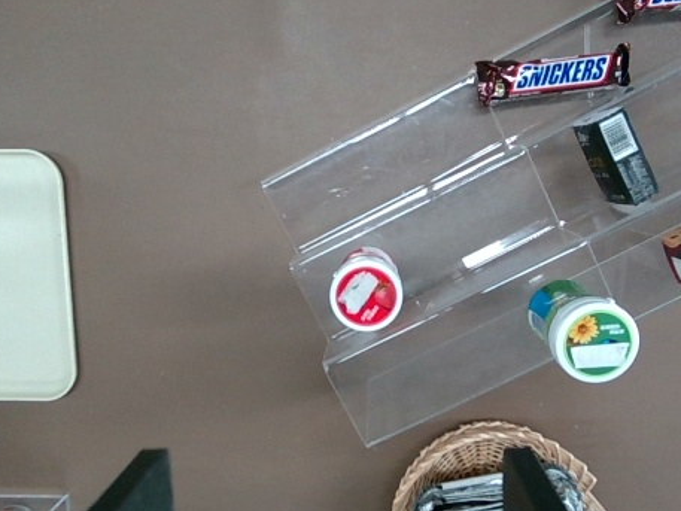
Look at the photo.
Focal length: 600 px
What's the camera-distance offset of the surface at 620,268 beyond the surface at 382,295, in millimetres?
65 millimetres.
I want to know how far the surface at 118,69 is from the camera. I need it in millimetres.
562 millimetres.
Identify whichever of the surface at 517,5 and the surface at 276,383 lies farther from the camera.
The surface at 276,383.
i need the depth for the surface at 125,23
I need it in millimetres.
554 millimetres.
